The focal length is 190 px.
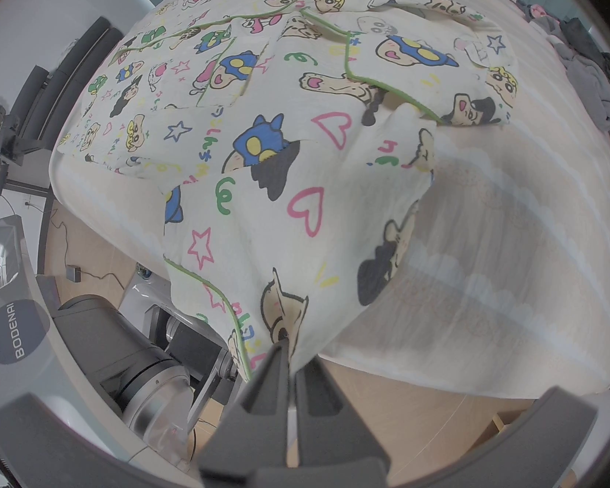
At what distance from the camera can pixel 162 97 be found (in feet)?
0.40

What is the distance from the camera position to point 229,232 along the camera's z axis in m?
0.10

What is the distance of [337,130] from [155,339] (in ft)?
1.69

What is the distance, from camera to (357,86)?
0.09 metres

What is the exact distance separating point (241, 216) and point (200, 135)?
74mm

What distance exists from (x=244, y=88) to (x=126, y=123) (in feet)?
0.51

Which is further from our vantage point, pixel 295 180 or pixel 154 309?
pixel 154 309

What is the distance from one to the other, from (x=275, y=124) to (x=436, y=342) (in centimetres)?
16.5

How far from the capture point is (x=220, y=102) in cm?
11.0

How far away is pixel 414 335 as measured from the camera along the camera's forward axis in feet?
0.33

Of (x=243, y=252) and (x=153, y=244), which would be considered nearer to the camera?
(x=243, y=252)

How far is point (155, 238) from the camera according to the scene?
12.7 cm

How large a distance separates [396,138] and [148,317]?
489 millimetres

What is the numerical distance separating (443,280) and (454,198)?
50 mm

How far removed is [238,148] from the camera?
103 mm

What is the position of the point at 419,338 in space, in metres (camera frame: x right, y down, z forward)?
(0.071, 0.057, 0.101)

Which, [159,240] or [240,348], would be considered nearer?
[240,348]

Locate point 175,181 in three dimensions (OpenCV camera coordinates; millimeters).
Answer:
(-87, -43, 107)

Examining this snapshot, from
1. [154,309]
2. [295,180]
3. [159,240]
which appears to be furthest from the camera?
[154,309]

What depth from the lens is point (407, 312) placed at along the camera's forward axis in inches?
4.01

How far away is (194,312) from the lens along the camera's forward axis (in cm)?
11.2

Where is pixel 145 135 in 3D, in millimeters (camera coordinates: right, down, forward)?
(-141, -99, 120)

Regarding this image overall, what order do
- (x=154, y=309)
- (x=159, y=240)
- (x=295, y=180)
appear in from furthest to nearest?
(x=154, y=309)
(x=159, y=240)
(x=295, y=180)
